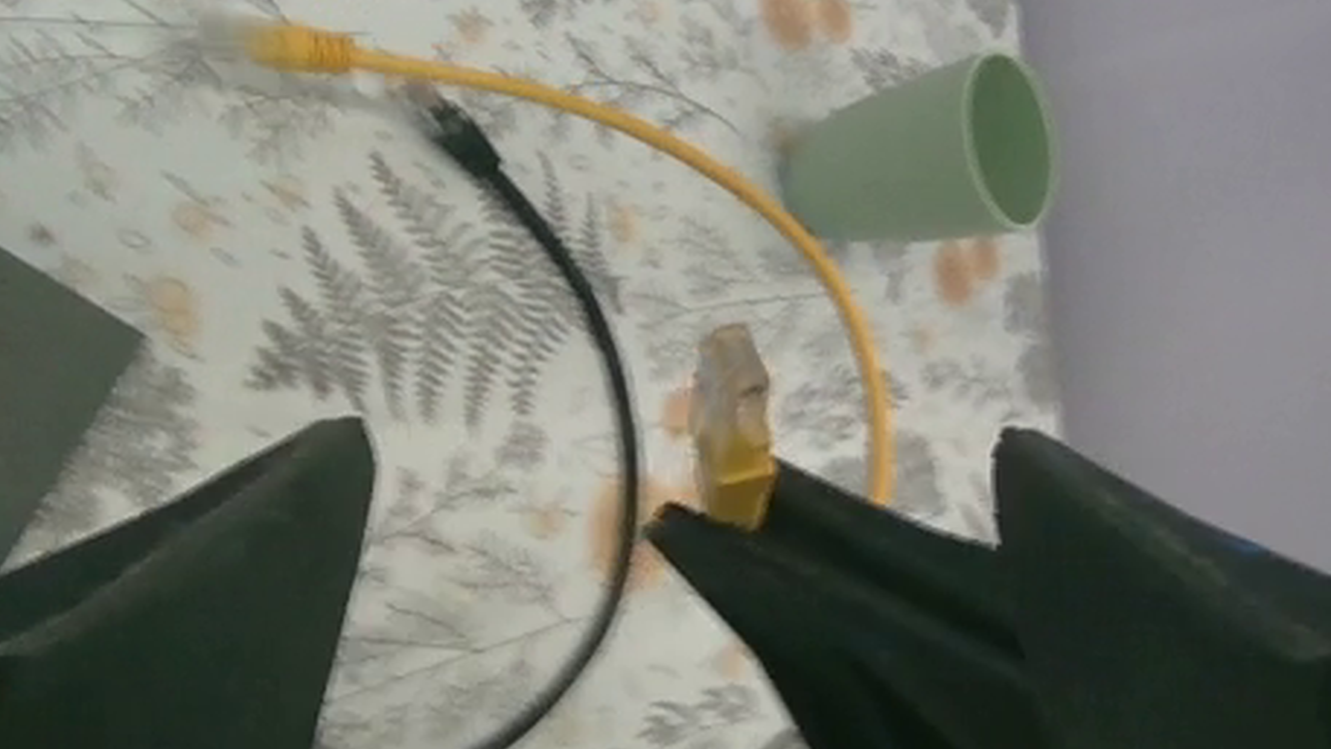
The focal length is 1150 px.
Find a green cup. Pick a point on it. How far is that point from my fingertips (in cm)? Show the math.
Where the fingertips would meet: pixel (677, 455), depth ≈ 14.9 cm
Green cup: pixel (948, 153), depth ≈ 46.2 cm
Ahead = object depth - fingertip depth = 46.2 - 14.9 = 31.3 cm
Right of the fingertips ≈ 10.7 cm
Down from the fingertips ≈ -8.4 cm
Straight-line distance = sqrt(ahead^2 + right^2 + down^2) = sqrt(31.3^2 + 10.7^2 + (-8.4)^2) = 34.1 cm
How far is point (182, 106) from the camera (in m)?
0.335
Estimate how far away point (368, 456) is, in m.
0.153
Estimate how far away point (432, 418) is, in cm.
38.6
